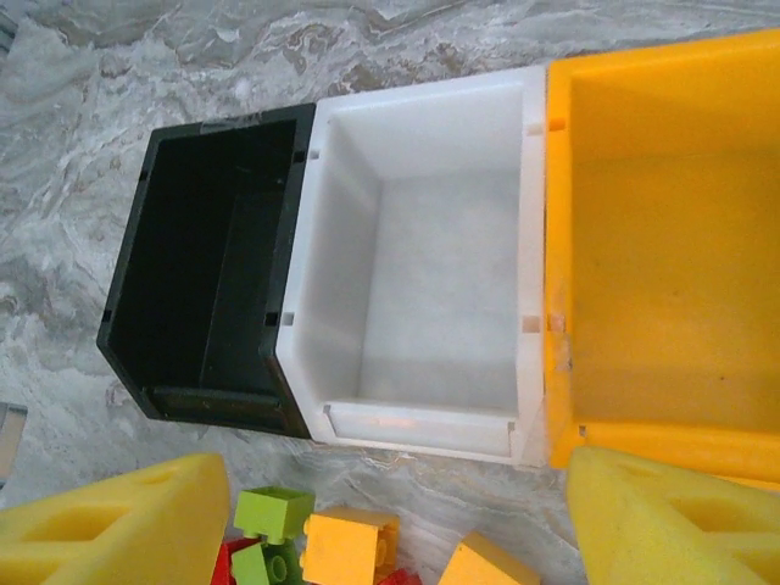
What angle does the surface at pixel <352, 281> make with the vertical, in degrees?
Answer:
2
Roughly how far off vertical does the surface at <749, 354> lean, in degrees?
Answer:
89
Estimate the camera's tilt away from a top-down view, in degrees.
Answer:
26
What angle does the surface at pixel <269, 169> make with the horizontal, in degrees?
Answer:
90
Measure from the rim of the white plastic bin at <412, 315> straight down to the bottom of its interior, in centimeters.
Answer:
8
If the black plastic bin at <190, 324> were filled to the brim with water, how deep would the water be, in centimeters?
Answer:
8
